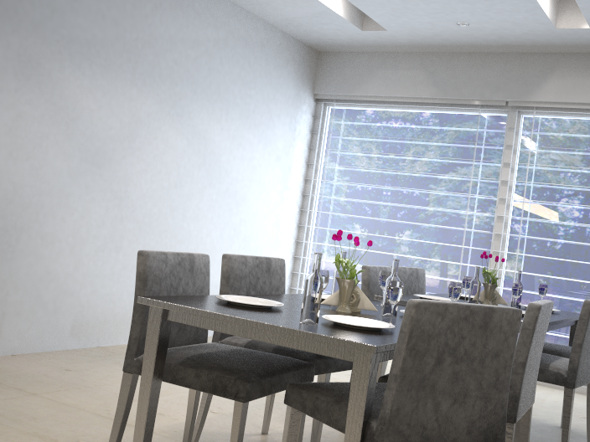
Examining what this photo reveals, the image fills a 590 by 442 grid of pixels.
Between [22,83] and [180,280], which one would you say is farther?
[22,83]

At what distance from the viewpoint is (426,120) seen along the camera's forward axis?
20.3ft

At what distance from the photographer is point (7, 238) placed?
409 centimetres

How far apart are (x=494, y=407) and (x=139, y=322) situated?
1.11 metres

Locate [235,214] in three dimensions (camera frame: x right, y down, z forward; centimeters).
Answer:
(-46, -5, 583)

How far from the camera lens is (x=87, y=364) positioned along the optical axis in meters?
4.20

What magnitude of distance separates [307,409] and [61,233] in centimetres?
273

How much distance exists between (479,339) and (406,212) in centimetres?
435

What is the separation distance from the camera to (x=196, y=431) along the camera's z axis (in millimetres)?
2874

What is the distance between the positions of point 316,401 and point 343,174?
15.1 ft

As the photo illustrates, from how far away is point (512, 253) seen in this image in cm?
562

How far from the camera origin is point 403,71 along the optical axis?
20.2 ft

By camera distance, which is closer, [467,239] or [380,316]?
[380,316]

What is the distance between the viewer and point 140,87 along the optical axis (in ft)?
15.7

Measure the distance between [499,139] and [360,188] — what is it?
4.21ft

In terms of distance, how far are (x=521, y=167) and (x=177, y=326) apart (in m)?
3.97

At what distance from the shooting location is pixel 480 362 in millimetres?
1930

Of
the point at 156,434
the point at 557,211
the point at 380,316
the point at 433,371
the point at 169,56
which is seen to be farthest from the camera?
the point at 557,211

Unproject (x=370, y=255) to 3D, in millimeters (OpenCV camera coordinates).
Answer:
(654, 298, 6362)

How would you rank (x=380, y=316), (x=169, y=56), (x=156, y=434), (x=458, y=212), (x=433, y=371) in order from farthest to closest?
(x=458, y=212), (x=169, y=56), (x=156, y=434), (x=380, y=316), (x=433, y=371)

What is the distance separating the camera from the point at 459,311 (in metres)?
1.86

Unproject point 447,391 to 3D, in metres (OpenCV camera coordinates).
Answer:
(0.39, 0.44, 1.89)

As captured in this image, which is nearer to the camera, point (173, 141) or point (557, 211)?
point (173, 141)
